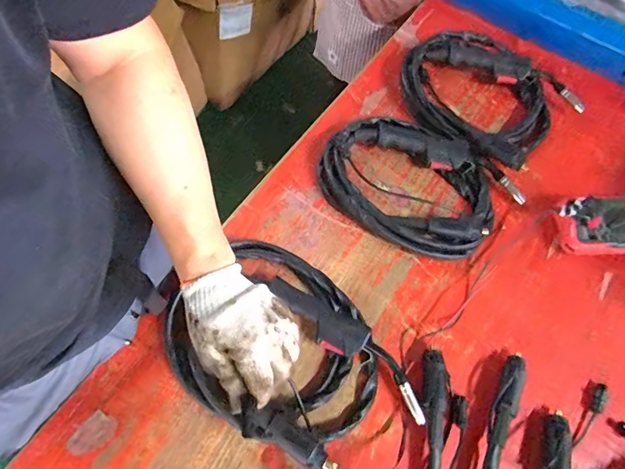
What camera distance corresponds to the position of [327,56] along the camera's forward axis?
1.055m

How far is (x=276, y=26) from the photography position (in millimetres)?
1279

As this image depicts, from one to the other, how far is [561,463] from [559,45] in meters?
0.760

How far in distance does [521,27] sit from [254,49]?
0.854m

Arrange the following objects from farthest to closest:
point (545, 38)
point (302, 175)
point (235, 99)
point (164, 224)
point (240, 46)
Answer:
point (235, 99) → point (240, 46) → point (545, 38) → point (302, 175) → point (164, 224)

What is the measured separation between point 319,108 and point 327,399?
1.084 meters

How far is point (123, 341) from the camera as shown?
50.6 cm

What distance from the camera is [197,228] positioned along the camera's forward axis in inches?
15.50

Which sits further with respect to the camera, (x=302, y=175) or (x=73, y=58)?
(x=302, y=175)

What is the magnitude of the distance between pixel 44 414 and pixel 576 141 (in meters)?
0.954

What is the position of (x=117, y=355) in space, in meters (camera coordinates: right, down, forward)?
(-0.264, 0.164, 0.527)

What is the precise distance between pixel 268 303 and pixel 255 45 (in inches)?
45.96

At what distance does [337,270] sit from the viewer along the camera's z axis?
0.607 meters

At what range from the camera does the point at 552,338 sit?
0.583 metres

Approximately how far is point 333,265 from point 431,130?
305 millimetres

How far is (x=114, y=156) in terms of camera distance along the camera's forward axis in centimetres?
38.4

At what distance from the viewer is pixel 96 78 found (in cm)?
34.6

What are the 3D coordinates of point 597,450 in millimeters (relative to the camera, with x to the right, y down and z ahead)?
(381, 289, 520)

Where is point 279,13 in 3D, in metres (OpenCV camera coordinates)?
(-0.105, -0.712, 1.254)

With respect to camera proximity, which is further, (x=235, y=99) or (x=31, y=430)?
(x=235, y=99)

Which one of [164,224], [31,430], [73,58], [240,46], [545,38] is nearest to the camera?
[73,58]

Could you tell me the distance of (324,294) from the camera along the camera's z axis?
579mm

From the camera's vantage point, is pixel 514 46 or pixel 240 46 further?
pixel 240 46
